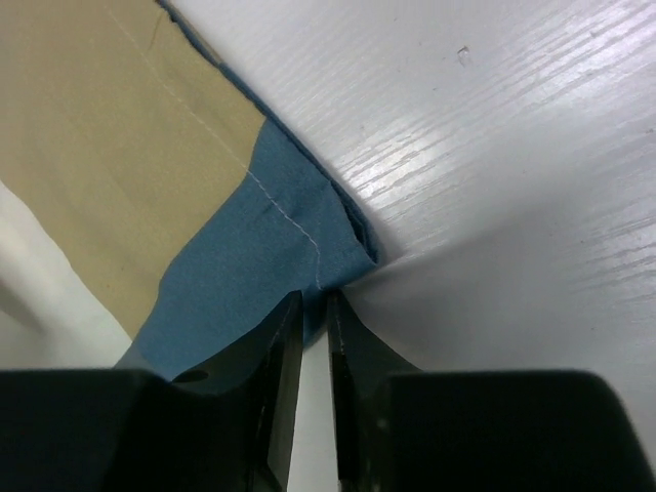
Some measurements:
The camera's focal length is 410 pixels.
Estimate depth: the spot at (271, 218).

approx. 14.6 cm

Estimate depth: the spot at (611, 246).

approx. 10.4 cm

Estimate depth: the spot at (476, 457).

approx. 3.0 cm

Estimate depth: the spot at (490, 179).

approx. 11.3 cm

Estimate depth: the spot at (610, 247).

approx. 10.4 cm

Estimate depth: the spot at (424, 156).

approx. 12.0 cm

